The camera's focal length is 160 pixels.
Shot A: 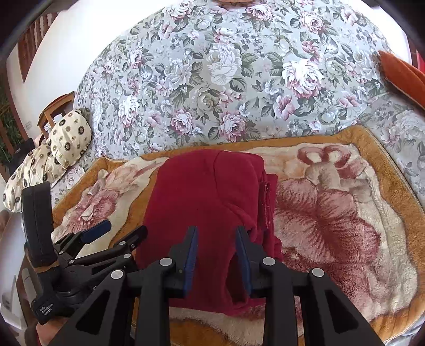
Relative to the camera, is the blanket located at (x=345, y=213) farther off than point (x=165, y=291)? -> yes
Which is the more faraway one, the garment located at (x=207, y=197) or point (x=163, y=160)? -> point (x=163, y=160)
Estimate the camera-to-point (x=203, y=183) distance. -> 8.9 inches
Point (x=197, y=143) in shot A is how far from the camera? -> 19.5 inches
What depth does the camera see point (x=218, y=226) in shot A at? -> 6.4 inches
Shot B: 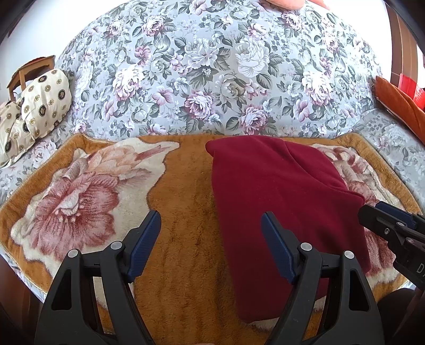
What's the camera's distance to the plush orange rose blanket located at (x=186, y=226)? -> 8.5 inches
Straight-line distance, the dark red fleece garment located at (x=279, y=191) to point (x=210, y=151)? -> 4.9 inches
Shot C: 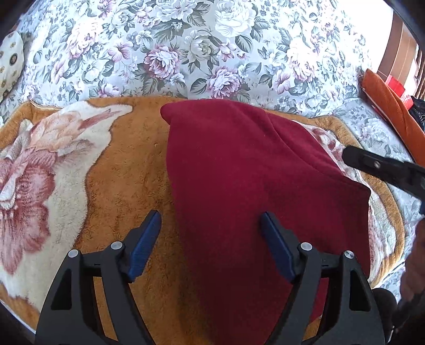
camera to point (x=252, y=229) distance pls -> 3.9 inches
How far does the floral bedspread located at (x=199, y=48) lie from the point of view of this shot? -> 11.3 inches
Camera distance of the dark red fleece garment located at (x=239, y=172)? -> 4.8 inches
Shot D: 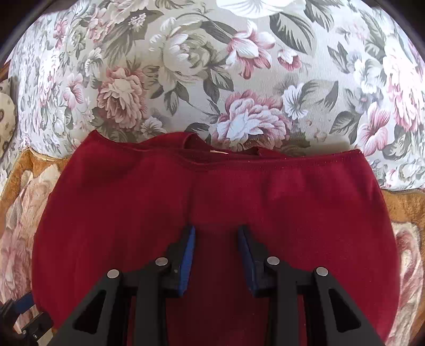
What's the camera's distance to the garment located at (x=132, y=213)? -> 4.7 inches
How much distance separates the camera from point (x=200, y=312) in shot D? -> 3.3 inches
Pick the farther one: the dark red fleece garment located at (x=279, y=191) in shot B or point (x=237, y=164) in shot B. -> point (x=237, y=164) in shot B
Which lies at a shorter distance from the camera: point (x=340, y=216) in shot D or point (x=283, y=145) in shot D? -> point (x=340, y=216) in shot D
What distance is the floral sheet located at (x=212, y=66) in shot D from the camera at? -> 4.7 inches
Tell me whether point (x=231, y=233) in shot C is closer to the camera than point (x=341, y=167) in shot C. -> yes
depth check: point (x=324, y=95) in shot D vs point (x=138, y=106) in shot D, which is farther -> point (x=138, y=106) in shot D
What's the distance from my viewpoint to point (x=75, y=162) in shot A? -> 20.9 inches
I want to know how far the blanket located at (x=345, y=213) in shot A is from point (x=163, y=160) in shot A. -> 19.3 inches
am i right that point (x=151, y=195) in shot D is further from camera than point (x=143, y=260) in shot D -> yes
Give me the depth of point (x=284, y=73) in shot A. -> 13.1 inches
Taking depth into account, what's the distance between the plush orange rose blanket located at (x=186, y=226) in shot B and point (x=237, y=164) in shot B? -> 4.3 inches
